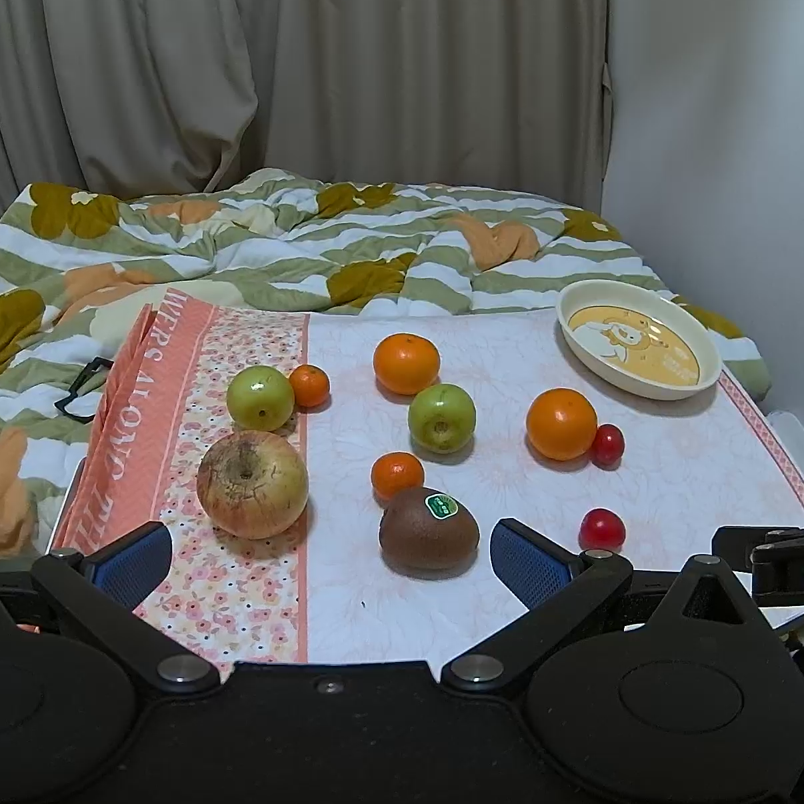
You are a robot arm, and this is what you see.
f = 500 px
the plate or the brown kiwi nearer camera ... The brown kiwi
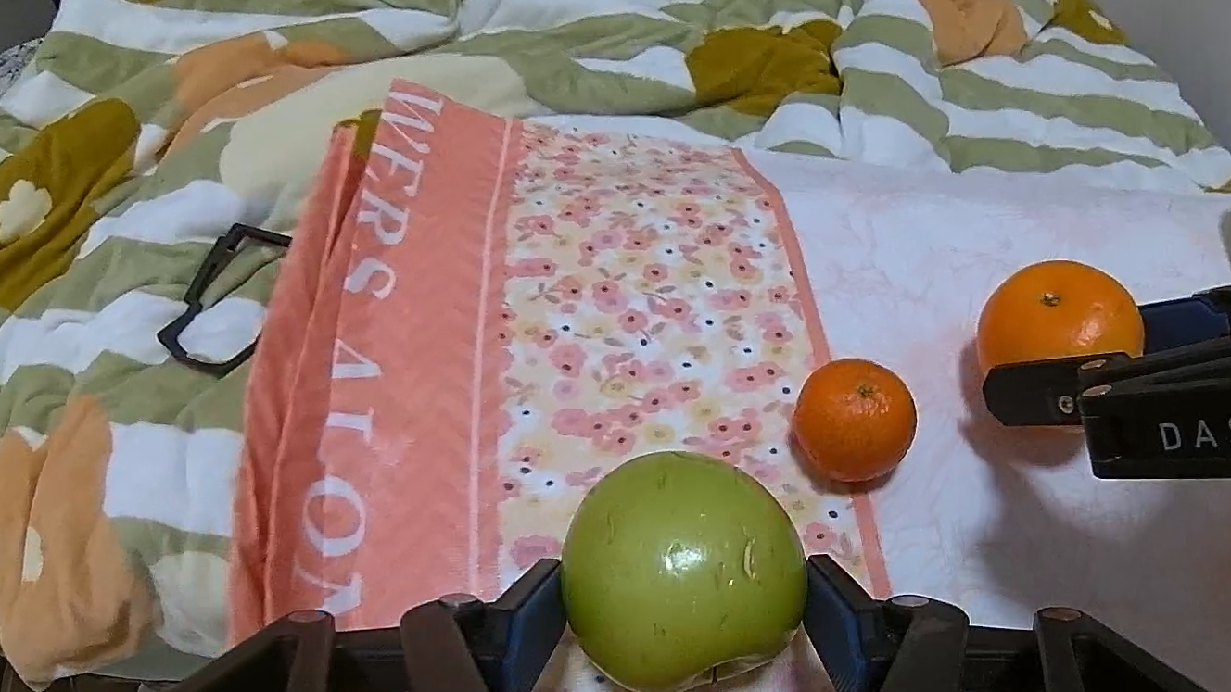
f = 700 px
the large orange at (1059,308) or the green apple nearer camera ... The green apple
